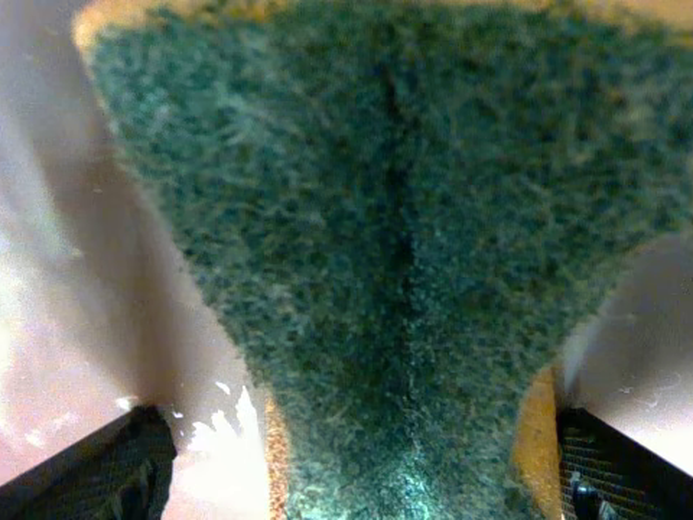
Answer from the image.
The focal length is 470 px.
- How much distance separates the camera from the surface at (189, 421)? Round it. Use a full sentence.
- The range from the camera to the surface at (189, 421) is 4 in.
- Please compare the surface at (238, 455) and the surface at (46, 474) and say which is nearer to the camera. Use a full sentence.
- From the camera's viewpoint, the closer of the surface at (238, 455) and the surface at (46, 474) is the surface at (46, 474).
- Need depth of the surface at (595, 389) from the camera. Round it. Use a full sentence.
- The surface at (595, 389) lies at roughly 3 in from the camera.
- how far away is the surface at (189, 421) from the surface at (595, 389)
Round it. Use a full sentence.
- From the surface at (595, 389) to the surface at (189, 421) it is 3 in.
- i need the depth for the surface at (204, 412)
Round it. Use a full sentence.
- In this image, the depth of the surface at (204, 412) is roughly 4 in.
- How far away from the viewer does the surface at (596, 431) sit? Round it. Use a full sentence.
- The surface at (596, 431) lies at roughly 3 in from the camera.
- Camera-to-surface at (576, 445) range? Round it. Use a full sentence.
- In camera coordinates, the surface at (576, 445) has a depth of 3 in.
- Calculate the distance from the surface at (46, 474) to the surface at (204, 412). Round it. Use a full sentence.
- A string stretched from the surface at (46, 474) to the surface at (204, 412) would measure 1 in.
